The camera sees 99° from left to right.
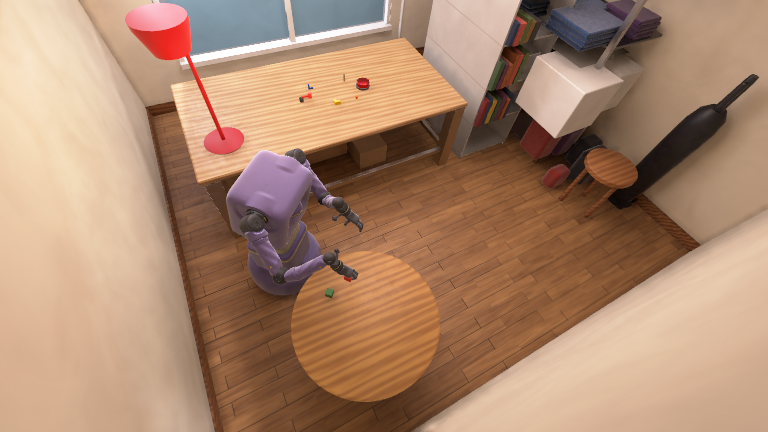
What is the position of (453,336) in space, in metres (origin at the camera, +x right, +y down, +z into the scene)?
(0.533, 0.925, 2.539)

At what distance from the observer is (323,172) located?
3.344 metres

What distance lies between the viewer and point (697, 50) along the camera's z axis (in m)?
2.619

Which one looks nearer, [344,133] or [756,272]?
[756,272]

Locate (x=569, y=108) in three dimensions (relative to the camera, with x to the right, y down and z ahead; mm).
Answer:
(1496, -867, 2667)

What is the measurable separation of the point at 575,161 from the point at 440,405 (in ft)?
8.886

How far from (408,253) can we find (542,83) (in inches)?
72.59

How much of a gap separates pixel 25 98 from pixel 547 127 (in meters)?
3.336

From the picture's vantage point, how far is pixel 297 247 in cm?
235.6

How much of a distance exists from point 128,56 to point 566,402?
13.479ft

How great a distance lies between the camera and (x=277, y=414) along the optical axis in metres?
2.169

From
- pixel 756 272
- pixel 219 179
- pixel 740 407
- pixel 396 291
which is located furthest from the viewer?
pixel 219 179

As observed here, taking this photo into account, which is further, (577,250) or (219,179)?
(577,250)

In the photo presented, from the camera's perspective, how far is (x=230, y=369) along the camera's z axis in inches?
90.27

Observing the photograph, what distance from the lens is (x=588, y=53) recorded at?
2.850 metres

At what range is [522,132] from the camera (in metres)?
3.769

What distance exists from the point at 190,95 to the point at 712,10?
13.316 feet

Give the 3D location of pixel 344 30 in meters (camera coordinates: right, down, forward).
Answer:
(-0.466, -2.188, 3.901)

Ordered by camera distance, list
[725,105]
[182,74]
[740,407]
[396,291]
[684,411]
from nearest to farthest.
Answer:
[740,407]
[684,411]
[396,291]
[725,105]
[182,74]

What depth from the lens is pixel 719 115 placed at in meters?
2.486

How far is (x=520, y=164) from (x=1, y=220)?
3783mm

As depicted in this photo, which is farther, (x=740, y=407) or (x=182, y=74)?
(x=182, y=74)

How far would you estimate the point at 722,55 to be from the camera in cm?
250.3
